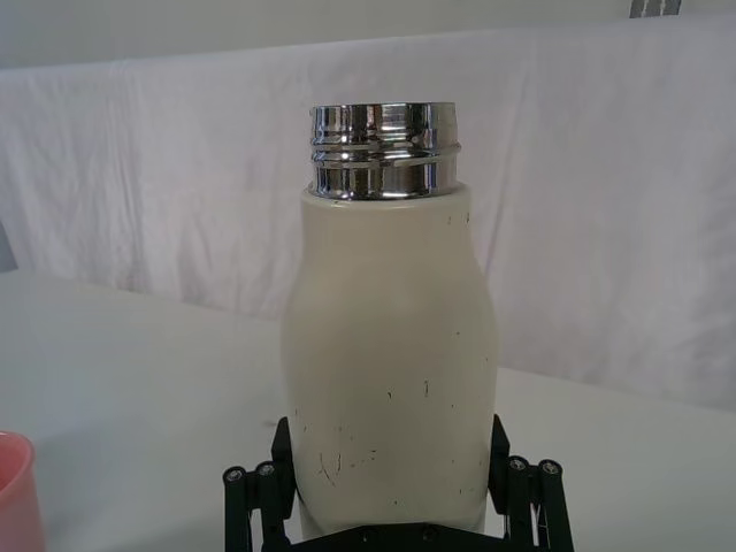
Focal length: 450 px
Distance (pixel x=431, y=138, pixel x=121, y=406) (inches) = 14.8
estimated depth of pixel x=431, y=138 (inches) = 4.6
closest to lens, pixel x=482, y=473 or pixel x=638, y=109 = pixel x=482, y=473
